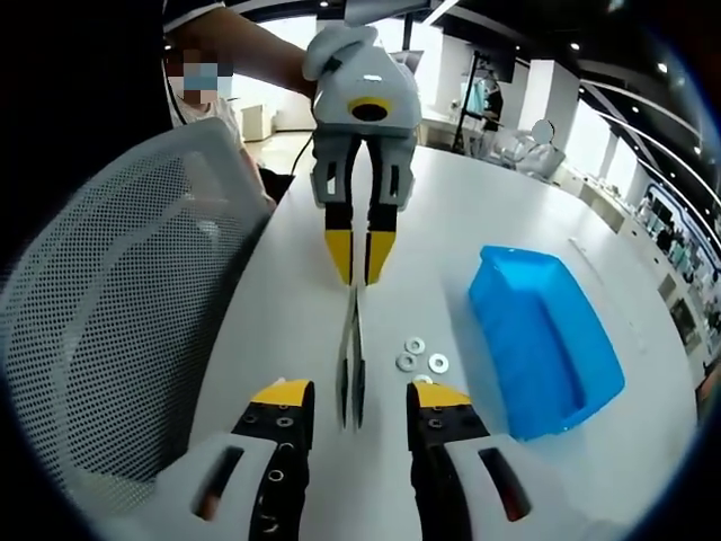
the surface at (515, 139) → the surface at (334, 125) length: 3038 mm
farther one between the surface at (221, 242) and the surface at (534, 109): The surface at (534, 109)
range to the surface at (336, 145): 168 mm
